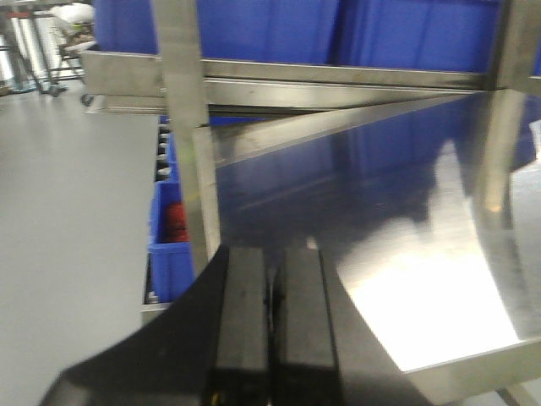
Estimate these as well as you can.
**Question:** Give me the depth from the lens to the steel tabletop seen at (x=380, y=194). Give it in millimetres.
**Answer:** 443 millimetres

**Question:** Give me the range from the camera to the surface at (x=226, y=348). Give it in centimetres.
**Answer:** 7.5 centimetres

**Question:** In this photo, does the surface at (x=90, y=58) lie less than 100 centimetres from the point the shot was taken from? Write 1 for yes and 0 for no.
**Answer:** 1

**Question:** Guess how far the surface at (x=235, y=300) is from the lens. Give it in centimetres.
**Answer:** 9.0 centimetres

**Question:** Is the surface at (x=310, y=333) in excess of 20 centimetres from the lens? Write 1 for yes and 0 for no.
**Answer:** 0

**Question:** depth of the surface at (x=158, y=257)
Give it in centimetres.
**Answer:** 85.8 centimetres

